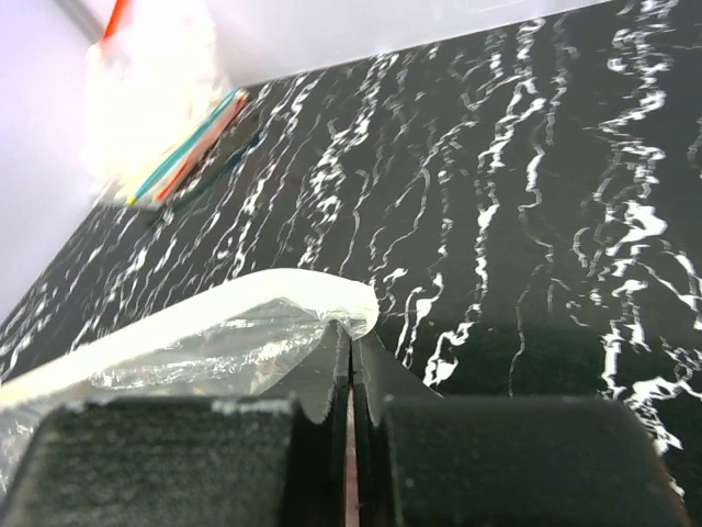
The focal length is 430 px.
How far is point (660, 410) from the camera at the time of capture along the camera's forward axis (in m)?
0.26

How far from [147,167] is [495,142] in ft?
1.80

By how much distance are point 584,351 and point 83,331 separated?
1.927 ft

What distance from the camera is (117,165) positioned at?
740 mm

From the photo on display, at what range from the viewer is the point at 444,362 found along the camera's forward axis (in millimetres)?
340

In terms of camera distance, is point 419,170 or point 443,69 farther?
point 443,69

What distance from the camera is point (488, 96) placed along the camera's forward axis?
1.674ft

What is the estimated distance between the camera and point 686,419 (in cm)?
25.6

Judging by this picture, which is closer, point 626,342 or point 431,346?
point 626,342

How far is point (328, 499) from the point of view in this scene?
0.213 feet

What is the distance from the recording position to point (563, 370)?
0.30 meters

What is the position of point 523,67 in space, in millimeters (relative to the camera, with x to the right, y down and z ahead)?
(204, -243, 515)

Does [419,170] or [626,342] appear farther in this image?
[419,170]

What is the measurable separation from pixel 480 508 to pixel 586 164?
17.09 inches

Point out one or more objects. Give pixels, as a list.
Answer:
- zipper (199, 313)

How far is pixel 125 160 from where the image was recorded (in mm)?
732

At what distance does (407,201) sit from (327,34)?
0.39 m

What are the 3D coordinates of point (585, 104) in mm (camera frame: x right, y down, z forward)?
(237, -169, 439)
